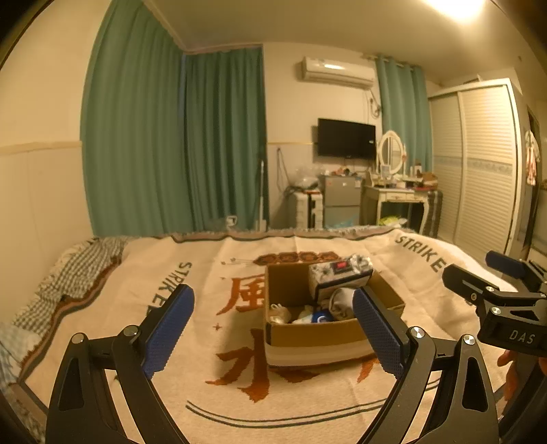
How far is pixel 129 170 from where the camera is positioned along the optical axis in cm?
109.2

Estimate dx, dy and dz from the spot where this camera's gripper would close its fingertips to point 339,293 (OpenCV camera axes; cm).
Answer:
(11.8, 7.4, 20.6)

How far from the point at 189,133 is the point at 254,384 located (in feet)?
7.67

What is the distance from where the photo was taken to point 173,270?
54.5cm

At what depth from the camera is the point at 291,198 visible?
81.14 inches

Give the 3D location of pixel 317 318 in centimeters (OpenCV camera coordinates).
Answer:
(8.0, 15.3, 33.7)

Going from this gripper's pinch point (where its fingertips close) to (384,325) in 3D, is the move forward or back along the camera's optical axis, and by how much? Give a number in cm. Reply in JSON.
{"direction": "back", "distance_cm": 5.2}

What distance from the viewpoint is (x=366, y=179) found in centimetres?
218.6

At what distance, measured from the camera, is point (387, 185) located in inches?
78.22

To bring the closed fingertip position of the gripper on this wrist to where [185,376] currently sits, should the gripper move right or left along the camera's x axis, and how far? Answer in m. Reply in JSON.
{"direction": "left", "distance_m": 0.128}

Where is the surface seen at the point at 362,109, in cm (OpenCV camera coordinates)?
(107.2, -141.3, 200.7)

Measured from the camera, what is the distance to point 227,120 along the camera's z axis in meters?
2.06

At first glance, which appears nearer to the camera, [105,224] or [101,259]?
[101,259]

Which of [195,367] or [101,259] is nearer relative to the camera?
[195,367]

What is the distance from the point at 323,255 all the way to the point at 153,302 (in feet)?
1.60

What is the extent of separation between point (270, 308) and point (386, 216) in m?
2.24

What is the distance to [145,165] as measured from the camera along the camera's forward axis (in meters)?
1.29

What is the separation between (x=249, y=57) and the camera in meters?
1.82

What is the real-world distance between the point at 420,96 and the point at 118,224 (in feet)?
11.36

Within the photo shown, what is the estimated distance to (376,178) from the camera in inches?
81.19

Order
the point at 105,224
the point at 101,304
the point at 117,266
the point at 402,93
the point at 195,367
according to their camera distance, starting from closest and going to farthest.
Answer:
the point at 195,367, the point at 101,304, the point at 117,266, the point at 105,224, the point at 402,93

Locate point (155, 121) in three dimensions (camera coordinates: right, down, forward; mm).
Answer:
(-942, -884, 1359)

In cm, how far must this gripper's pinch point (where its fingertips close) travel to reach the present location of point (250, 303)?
34.8

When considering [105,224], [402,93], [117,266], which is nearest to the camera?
[117,266]

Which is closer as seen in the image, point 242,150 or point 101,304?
point 101,304

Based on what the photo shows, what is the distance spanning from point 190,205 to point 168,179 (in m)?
0.61

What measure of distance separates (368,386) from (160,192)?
5.812 feet
